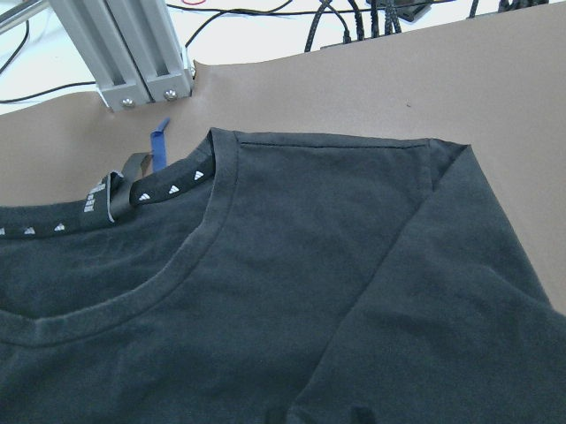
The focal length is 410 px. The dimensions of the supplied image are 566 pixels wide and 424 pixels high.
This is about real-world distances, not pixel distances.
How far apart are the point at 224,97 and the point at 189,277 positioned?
0.491 feet

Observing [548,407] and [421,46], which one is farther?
[421,46]

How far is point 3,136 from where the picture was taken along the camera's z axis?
0.32 meters

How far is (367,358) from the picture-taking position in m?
0.21

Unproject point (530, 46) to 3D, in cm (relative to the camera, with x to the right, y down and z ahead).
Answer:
(19.5, -13.1, 32.4)

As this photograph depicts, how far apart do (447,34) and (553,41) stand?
8.1 cm

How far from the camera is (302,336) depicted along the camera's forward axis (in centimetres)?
21.8

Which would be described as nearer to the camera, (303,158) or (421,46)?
(303,158)

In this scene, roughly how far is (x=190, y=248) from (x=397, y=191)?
13.3 cm

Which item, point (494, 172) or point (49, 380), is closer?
point (49, 380)

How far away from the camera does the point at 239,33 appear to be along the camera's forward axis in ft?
1.75

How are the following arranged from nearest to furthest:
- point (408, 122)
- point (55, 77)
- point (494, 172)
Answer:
point (494, 172) → point (408, 122) → point (55, 77)

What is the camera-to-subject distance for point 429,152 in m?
0.27

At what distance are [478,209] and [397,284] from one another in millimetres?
73

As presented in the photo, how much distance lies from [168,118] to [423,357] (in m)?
0.24

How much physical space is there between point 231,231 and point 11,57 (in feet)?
1.58

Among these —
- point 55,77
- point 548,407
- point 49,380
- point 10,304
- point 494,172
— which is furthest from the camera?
point 55,77

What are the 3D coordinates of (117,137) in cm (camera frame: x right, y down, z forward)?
(-12.4, -5.5, 30.5)

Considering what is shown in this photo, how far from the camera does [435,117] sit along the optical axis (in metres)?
0.29

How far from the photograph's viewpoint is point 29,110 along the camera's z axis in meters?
0.33

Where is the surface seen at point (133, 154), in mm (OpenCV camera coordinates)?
(-109, -41, 296)

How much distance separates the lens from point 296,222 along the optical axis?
0.26 metres

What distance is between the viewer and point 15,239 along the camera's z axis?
263 millimetres
